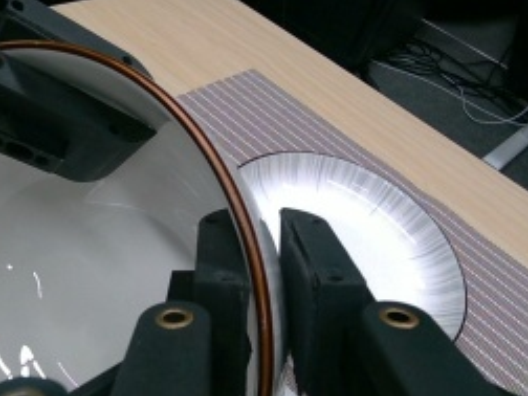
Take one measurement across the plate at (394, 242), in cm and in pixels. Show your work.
Actual span ≈ 17.3 cm
Opposite edges: (245, 165), (464, 283)
Apparent span = √((464 - 245)² + (283 - 165)²) = 249 px
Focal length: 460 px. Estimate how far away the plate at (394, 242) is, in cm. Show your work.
Depth = focal length · actual span / apparent span = 460 · 17.3 / 249 = 32.0 cm
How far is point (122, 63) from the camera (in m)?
0.103
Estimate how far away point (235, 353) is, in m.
0.069
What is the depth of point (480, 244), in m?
0.388
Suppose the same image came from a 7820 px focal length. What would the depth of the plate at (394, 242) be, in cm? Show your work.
Depth = focal length · actual span / apparent span = 7820 · 17.3 / 249 = 543.3 cm
